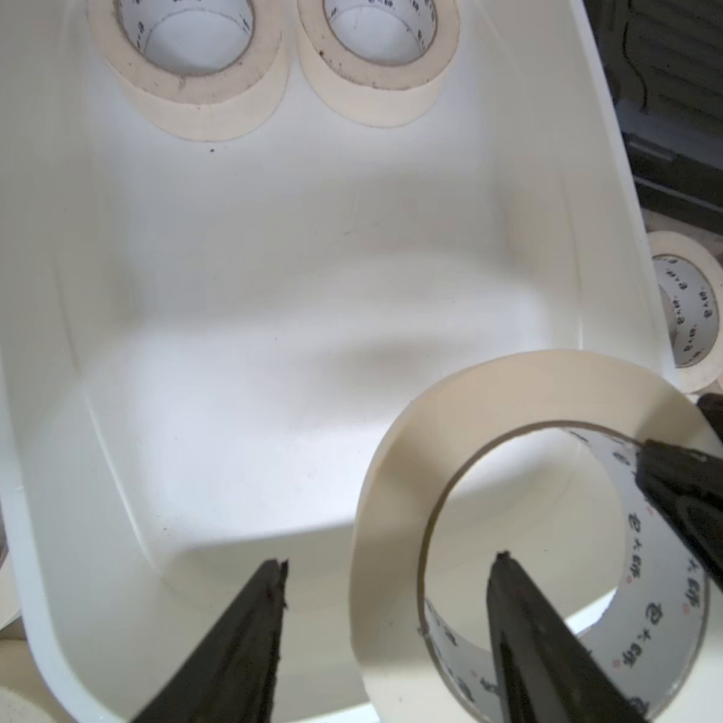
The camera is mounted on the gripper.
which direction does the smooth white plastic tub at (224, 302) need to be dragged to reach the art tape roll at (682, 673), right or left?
Right

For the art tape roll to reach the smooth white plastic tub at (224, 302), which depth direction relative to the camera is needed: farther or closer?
Farther

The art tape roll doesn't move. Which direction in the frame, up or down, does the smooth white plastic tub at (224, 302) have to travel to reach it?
Down

